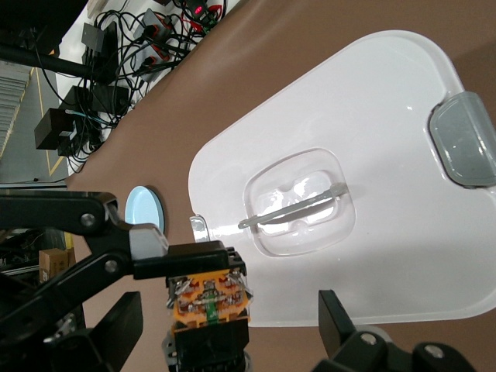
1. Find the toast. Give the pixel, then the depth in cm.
I don't see any toast in this image.
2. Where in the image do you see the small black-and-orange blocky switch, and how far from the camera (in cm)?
(210, 297), 12.4 cm
